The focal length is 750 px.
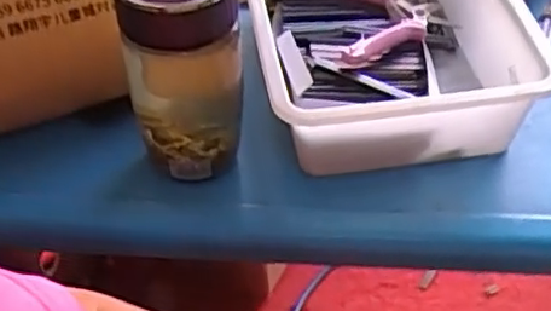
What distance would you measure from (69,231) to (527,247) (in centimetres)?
31.8

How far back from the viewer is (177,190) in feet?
1.772

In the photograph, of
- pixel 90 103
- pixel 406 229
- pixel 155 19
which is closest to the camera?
pixel 155 19

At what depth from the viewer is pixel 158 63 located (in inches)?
18.86

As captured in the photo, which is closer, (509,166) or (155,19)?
(155,19)

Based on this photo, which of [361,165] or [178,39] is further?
[361,165]

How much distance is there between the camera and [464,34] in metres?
0.649

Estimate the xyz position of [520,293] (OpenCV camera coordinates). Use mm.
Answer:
(333, 187, 1009)

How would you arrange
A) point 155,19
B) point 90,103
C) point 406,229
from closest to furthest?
1. point 155,19
2. point 406,229
3. point 90,103

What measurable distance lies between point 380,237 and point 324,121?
0.308 ft

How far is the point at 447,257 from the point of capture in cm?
51.8

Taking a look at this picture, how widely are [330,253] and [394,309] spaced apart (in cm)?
53.3

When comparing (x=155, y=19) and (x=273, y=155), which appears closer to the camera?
(x=155, y=19)

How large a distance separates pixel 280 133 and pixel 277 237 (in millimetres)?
76

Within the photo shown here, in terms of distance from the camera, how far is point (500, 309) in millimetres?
1004

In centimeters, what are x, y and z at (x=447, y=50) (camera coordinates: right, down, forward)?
(14.7, -9.0, 64.3)

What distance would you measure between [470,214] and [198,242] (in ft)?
0.624

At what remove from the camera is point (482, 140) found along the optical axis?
542 millimetres

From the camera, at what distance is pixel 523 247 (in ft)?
1.671

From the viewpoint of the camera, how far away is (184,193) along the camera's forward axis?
54.0 cm

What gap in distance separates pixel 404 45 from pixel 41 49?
0.277m

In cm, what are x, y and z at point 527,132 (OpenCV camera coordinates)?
(19.6, -1.8, 58.1)

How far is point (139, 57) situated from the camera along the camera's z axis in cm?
47.3
